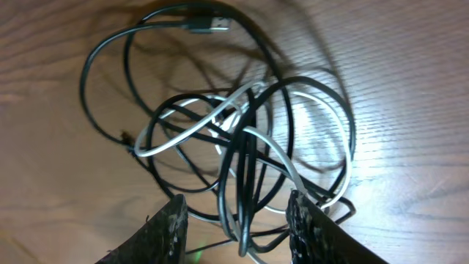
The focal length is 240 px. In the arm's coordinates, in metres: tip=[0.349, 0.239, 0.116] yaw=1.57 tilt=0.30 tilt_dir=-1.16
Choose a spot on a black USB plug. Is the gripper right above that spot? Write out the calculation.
Black USB plug: pixel (209, 23)
Where the gripper would land: (255, 151)
Error right in the picture ≈ -0.055 m
Error up in the picture ≈ 0.055 m
Picture right, in the arm's axes = (cos(yaw), sin(yaw)) = (cos(1.57), sin(1.57)) = (0.001, 1.000)
Picture up, in the arm's axes = (-sin(yaw), cos(yaw)) = (-1.000, 0.001)
Move = error right × picture right + error up × picture up = -0.055 × (0.001, 1.000) + 0.055 × (-1.000, 0.001) = (-0.055, -0.055) m
Target = tip + move = (0.349, 0.239) + (-0.055, -0.055) = (0.294, 0.184) m
Distance to move = √((-0.055)² + (-0.055)²) = 0.078 m
Lined up (within 0.02 m)? 0.078 ≥ 0.02, so no
